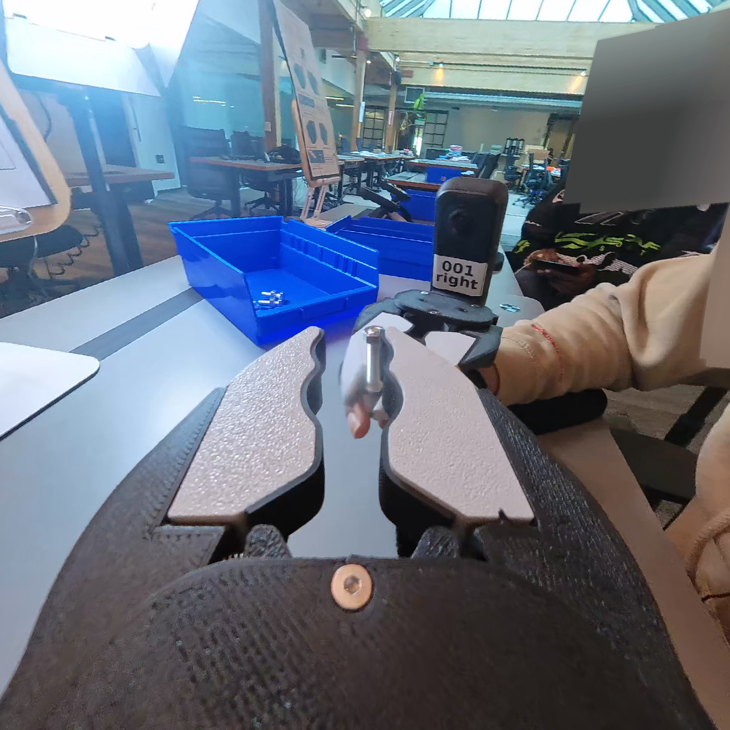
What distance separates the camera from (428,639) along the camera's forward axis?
0.151ft

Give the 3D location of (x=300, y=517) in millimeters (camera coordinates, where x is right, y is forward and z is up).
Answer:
(-14, 74, -33)

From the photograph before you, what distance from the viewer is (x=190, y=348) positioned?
41.9 cm

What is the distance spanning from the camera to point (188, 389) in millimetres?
355

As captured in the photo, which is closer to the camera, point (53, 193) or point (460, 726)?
point (460, 726)

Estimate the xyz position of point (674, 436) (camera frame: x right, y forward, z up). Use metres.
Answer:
(0.595, 0.681, -0.136)

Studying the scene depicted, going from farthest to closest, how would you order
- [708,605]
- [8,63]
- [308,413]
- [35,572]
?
[8,63] > [708,605] > [35,572] > [308,413]

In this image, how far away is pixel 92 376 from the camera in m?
0.357

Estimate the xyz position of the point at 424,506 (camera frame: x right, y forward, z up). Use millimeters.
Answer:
(12, 68, -28)

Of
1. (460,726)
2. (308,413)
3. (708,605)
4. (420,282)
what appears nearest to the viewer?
(460,726)

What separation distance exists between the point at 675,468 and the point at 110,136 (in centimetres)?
573.7

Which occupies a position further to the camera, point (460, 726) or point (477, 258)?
point (477, 258)

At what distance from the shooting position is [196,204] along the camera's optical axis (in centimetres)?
462.3

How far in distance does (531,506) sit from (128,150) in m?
5.813

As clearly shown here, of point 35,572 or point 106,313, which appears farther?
point 106,313

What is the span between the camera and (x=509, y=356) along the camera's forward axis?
32.8cm

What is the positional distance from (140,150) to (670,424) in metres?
6.452

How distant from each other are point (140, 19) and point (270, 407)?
2.331ft

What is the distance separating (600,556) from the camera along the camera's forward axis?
0.060 metres

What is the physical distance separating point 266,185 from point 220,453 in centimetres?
455.4

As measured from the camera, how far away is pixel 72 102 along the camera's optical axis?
0.498 meters

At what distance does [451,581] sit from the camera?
0.171 feet

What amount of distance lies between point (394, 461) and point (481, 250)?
0.202m
